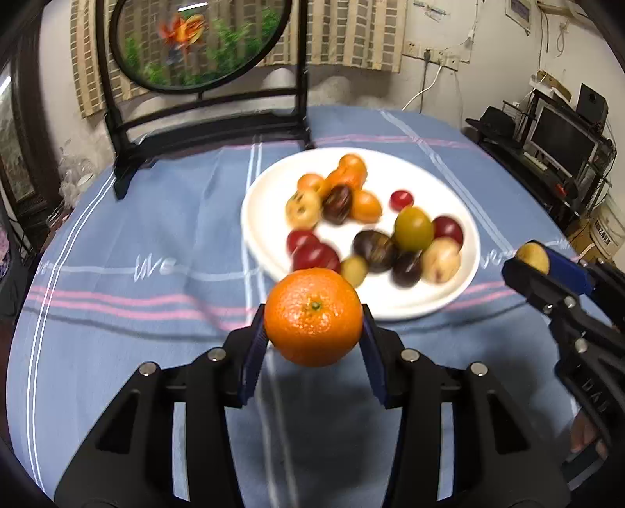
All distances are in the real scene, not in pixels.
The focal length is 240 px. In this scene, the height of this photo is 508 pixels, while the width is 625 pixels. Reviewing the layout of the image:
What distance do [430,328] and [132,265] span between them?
306 mm

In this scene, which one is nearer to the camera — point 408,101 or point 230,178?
point 230,178

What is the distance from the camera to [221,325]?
179 mm

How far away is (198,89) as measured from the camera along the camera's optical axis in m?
0.290

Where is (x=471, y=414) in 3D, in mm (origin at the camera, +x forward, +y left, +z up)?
(46, -47, -49)

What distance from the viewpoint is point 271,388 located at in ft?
0.489

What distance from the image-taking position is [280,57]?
28.48 inches

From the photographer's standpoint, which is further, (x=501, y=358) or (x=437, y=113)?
(x=437, y=113)

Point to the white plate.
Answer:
[461, 219]

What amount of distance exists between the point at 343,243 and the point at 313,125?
316mm

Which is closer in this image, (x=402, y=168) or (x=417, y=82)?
(x=402, y=168)

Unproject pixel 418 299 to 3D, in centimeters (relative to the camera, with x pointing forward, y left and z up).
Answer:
(19.1, -9.3, -4.5)

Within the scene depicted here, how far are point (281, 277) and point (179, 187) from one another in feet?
0.790

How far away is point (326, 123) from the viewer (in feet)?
1.465

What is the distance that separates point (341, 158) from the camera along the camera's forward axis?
29.5 centimetres

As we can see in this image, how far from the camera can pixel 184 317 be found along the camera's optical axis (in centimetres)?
17.1

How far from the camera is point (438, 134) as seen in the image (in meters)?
0.443

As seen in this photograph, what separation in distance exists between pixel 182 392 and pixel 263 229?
182 millimetres
